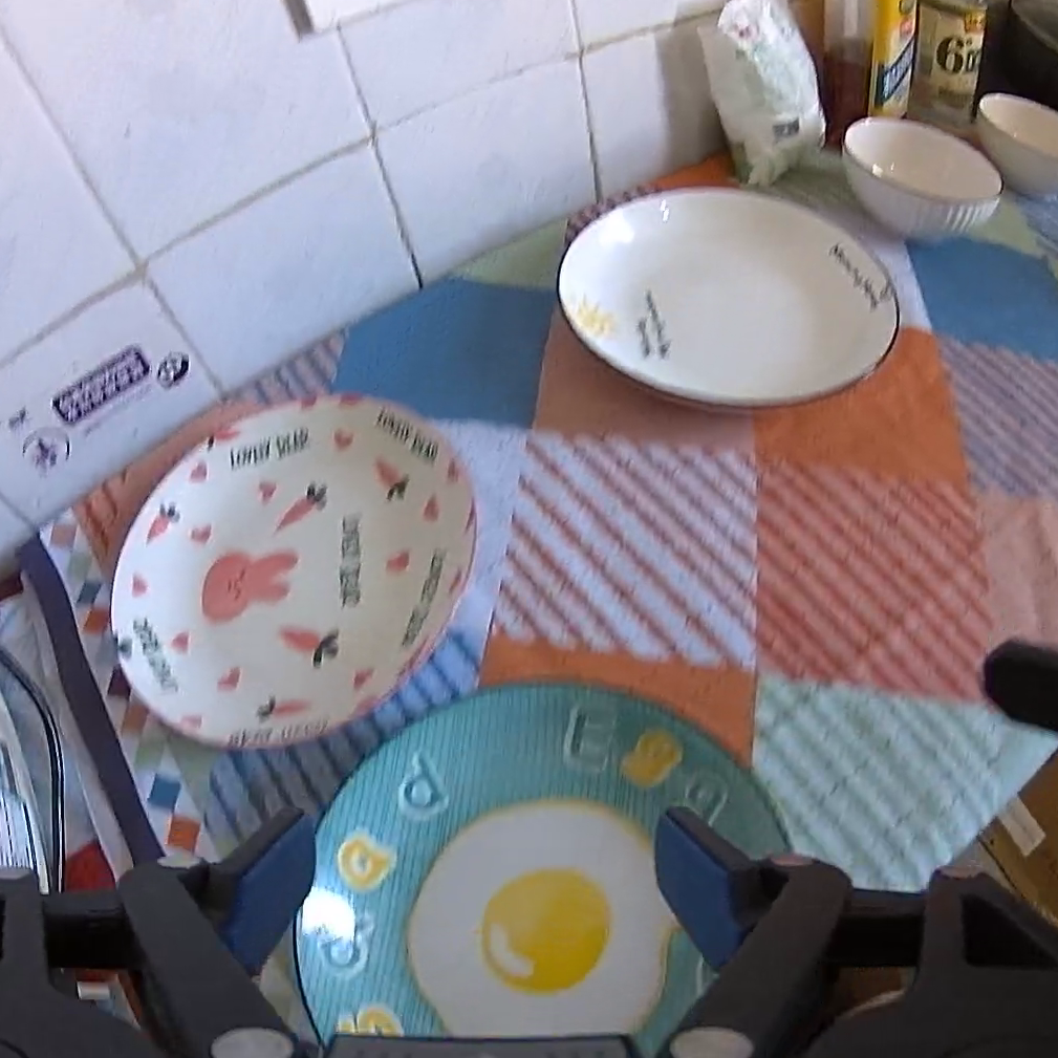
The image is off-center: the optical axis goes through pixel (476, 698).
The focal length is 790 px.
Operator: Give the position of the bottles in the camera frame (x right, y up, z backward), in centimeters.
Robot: (38.1, 50.0, -43.8)
